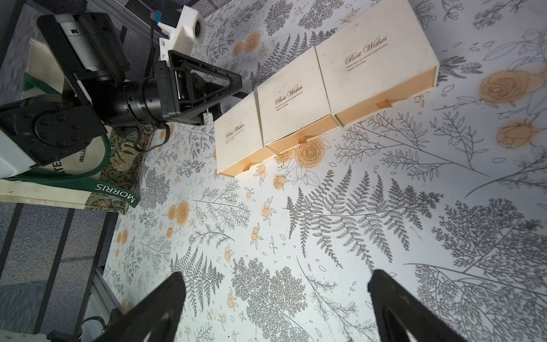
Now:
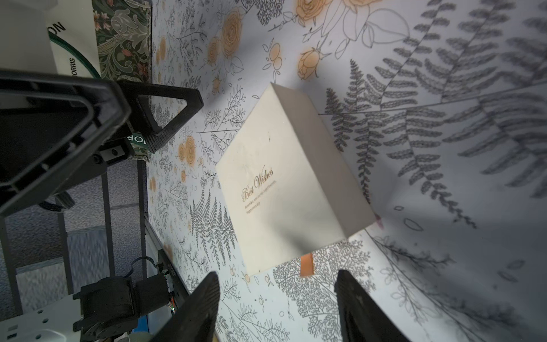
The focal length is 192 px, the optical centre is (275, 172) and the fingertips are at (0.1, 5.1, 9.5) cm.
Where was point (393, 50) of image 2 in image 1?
[315, 189]
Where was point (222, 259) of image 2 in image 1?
[200, 306]
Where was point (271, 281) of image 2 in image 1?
[244, 316]
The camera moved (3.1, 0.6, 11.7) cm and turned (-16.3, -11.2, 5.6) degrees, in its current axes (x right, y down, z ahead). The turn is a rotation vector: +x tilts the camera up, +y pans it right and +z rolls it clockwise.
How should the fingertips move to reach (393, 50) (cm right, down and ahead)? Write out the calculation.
Same point in image 1: (315, 189)
Lens distortion: small, but non-square pixels can throw off triangulation
Depth: about 9.7 cm
Right of the camera: about 5.9 cm
Down from the camera: about -5.7 cm
From the fingertips = (right, down, depth) - fingertips = (5.9, -5.7, 9.7) - (0.1, 5.1, 9.5) = (5.8, -10.8, 0.2) cm
Would closing now pinch that exact spot? no
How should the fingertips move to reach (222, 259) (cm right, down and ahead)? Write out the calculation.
Same point in image 1: (200, 306)
Lens distortion: small
Corrected for the turn = (200, 306) rotated by (16.3, 11.2, -5.6) degrees = (256, 236)
Parallax in x = 256 - 222 = 34 px
Pixels from centre = 256 - 275 = -19 px
Depth = (focal length * move right - pixels from centre * move ahead) / parallax = (192 * 3.1 - (-19) * 11.7) / 34 = (595.2 - (-222.3)) / 34 = 817.5 / 34 = 24.0 cm
Right of the camera: about -6.7 cm
Down from the camera: about 10.1 cm
From the fingertips = (right, down, depth) - fingertips = (-6.7, 10.1, 24.0) - (0.1, 5.1, 9.5) = (-6.8, 5.0, 14.5) cm
Would closing now pinch that exact spot? no
